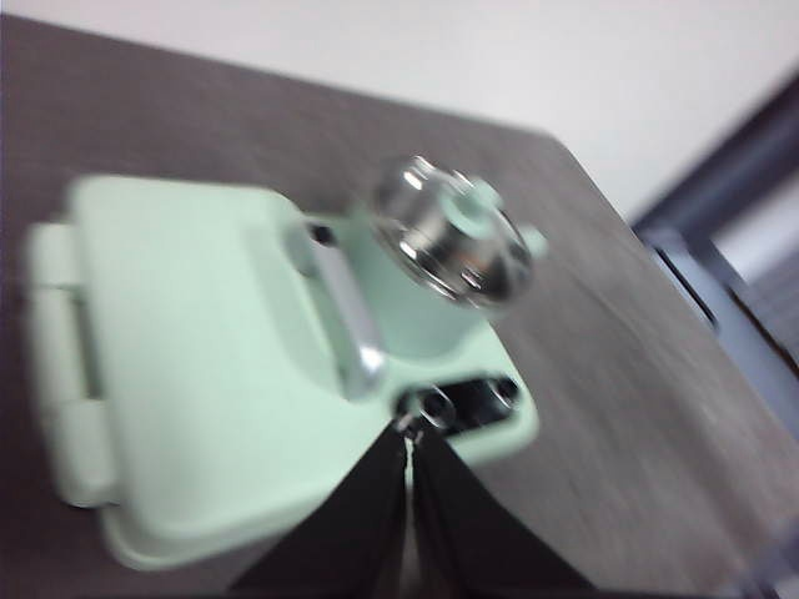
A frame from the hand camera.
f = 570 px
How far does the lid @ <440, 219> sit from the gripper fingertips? About 33.8 cm.
